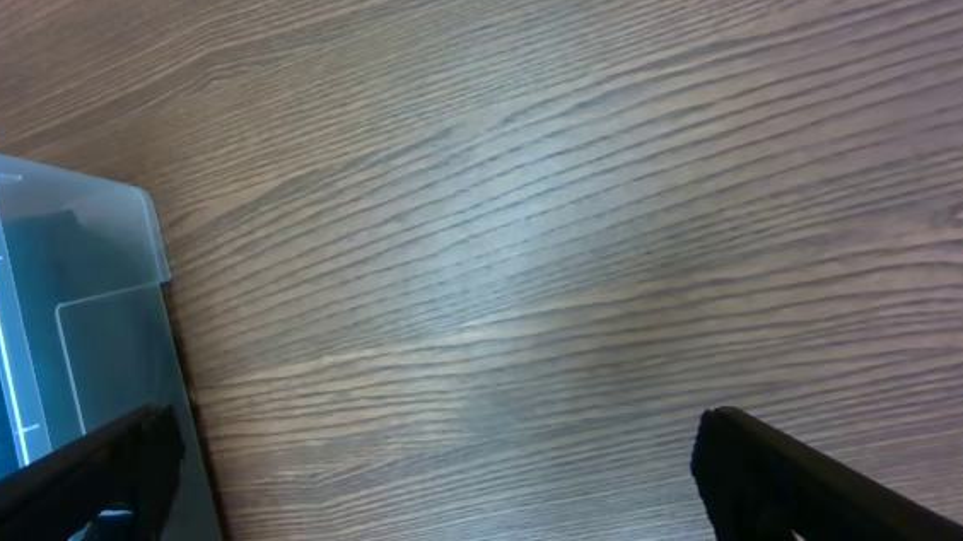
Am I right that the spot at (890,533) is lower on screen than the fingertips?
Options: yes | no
yes
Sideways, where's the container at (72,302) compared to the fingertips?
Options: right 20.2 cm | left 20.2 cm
left 20.2 cm
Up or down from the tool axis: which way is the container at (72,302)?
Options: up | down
down
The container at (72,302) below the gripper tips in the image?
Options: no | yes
no
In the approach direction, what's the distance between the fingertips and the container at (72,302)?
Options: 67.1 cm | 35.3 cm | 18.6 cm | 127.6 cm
18.6 cm
